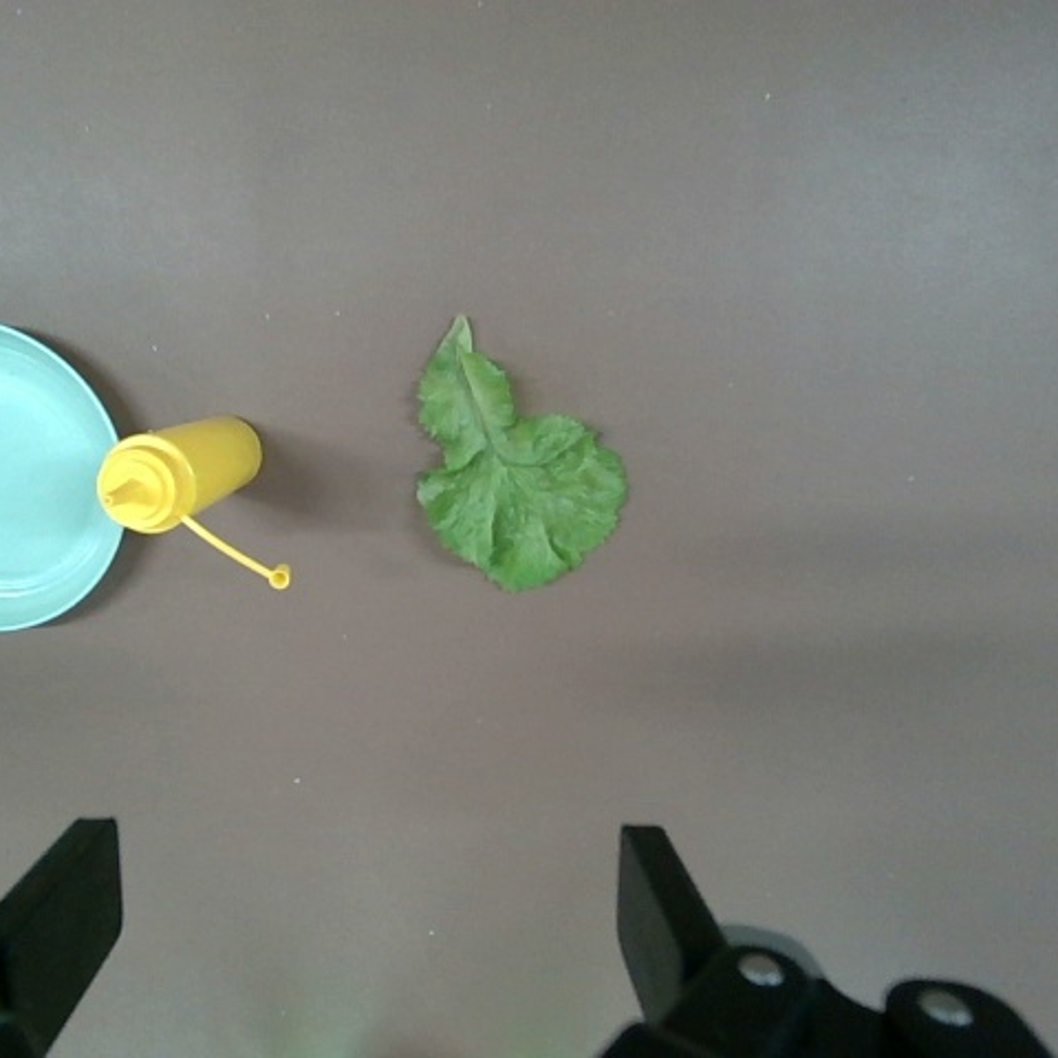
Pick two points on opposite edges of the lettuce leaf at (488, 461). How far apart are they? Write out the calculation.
Real size ~ 14.6 cm
Opposite edges: (418, 399), (591, 552)
Apparent size = sqrt((591 - 418)**2 + (552 - 399)**2) = 231 px
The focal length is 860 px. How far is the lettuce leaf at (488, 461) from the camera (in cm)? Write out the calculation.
Distance = focal length * real size / apparent size = 860 * 14.6 / 231 = 54.4 cm
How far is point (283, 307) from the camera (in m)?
0.520
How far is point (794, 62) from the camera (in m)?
0.478
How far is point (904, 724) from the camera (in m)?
0.561
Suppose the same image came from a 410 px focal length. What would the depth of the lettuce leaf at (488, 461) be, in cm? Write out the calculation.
Distance = focal length * real size / apparent size = 410 * 14.6 / 231 = 25.9 cm
